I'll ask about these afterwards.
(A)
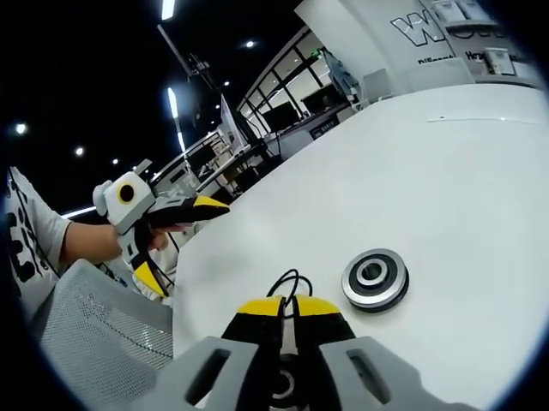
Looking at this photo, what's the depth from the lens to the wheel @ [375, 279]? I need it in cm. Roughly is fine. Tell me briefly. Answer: It's roughly 9 cm from the lens.
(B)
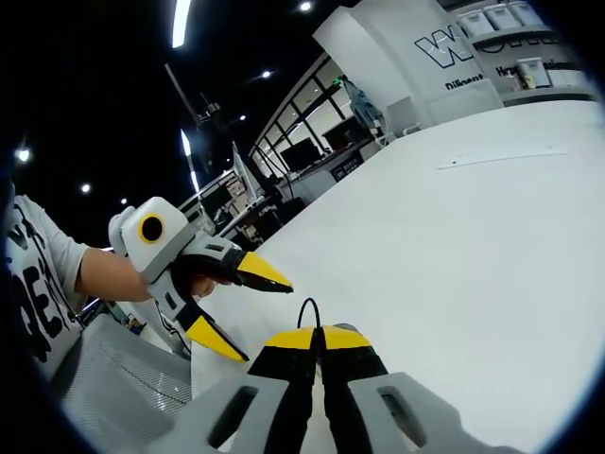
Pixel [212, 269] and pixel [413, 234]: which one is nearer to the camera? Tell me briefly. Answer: Pixel [212, 269].
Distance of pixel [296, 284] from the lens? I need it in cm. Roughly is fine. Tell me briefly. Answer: Around 29 cm.
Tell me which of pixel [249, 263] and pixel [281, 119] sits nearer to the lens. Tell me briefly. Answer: Should be pixel [249, 263].
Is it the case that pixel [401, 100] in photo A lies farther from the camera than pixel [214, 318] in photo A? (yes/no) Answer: yes
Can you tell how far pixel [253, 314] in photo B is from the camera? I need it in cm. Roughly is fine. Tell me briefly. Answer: The camera is 29 cm from pixel [253, 314] in photo B.
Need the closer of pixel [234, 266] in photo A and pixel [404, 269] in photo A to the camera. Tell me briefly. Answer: It looks like pixel [404, 269] in photo A is nearer.
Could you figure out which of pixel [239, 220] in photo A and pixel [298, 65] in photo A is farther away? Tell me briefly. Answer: Pixel [298, 65] in photo A lies farther out.
